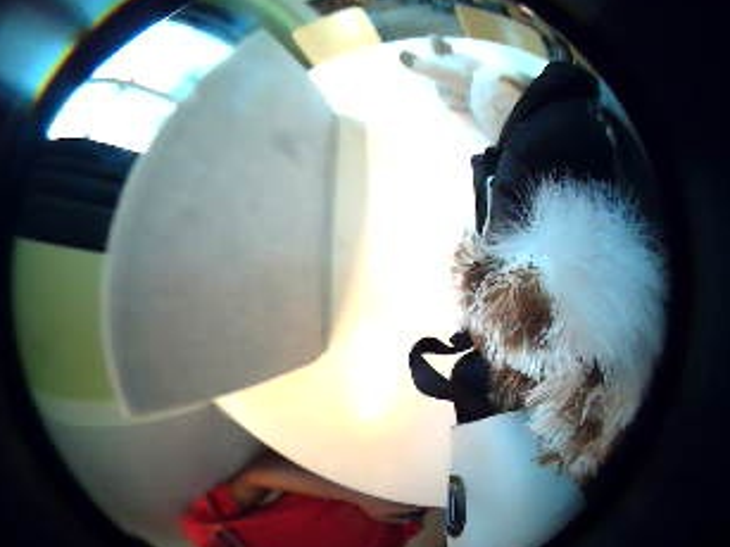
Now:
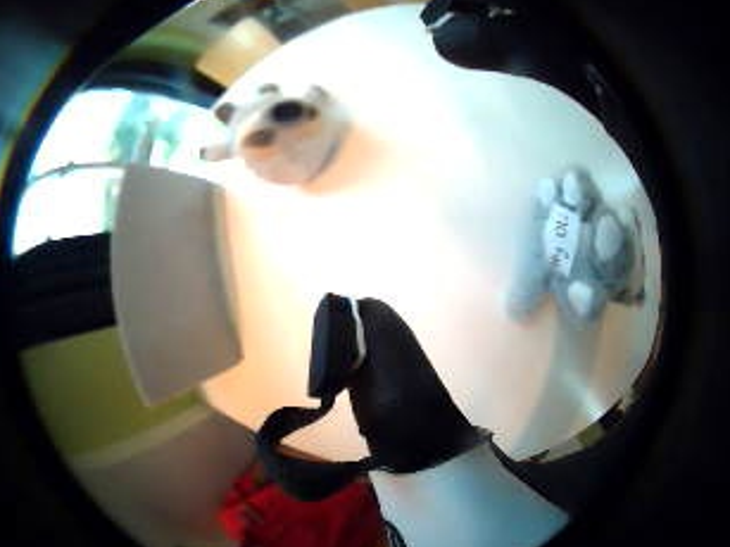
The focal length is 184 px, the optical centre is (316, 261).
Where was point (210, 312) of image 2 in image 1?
[320, 267]
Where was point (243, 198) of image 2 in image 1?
[408, 139]
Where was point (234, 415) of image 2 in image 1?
[253, 419]
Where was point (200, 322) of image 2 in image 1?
[307, 277]
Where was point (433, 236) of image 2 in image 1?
out of view
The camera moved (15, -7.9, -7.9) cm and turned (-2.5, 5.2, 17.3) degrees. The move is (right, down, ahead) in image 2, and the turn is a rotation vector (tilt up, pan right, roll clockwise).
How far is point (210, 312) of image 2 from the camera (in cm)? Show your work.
Match in image 1: (320, 267)
Lens distortion: too large to triangulate
Estimated depth: about 24.9 cm
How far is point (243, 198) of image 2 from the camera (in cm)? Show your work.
Match in image 1: (408, 139)
Lens distortion: too large to triangulate
Estimated depth: about 25.3 cm
